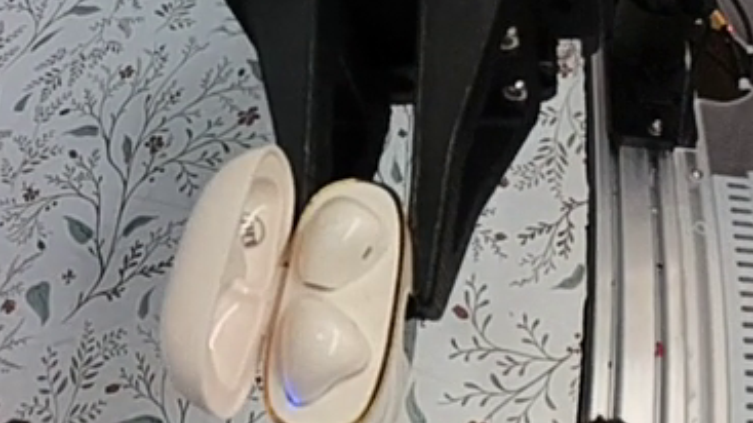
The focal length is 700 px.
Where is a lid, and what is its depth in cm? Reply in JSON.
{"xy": [224, 282], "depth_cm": 11.5}
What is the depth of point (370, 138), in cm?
18.9
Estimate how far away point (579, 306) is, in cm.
40.2
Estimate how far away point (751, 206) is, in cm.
42.8
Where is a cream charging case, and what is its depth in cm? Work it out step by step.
Location: (310, 298)
Endpoints: (177, 258), (402, 335)
Size in the image = sqrt((402 - 177)^2 + (335 - 258)^2) = 238 px
Actual size ≈ 4.2 cm
Distance from the camera = focal length * actual size / size in the image = 700 * 4.2 / 238 = 12.4 cm
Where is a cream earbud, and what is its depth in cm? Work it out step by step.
Location: (325, 350)
Endpoints: (279, 367), (350, 321)
Size in the image = sqrt((350 - 279)^2 + (367 - 321)^2) = 85 px
Actual size ≈ 1.4 cm
Distance from the camera = focal length * actual size / size in the image = 700 * 1.4 / 85 = 11.5 cm
